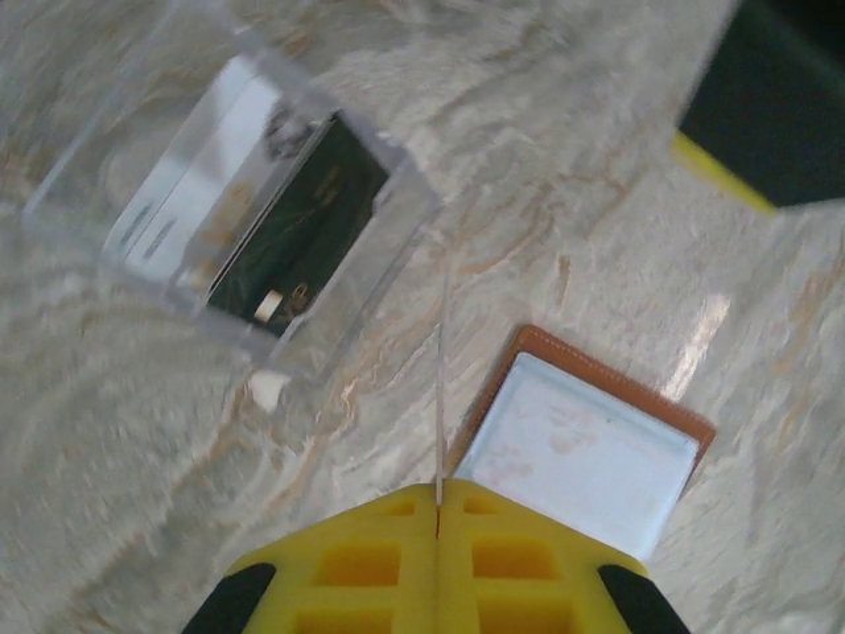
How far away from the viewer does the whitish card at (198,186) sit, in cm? 19cm.
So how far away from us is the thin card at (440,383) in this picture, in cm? 24cm.
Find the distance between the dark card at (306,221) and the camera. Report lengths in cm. 21cm.
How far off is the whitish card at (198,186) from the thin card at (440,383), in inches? 5in.
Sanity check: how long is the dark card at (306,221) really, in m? 0.09m.
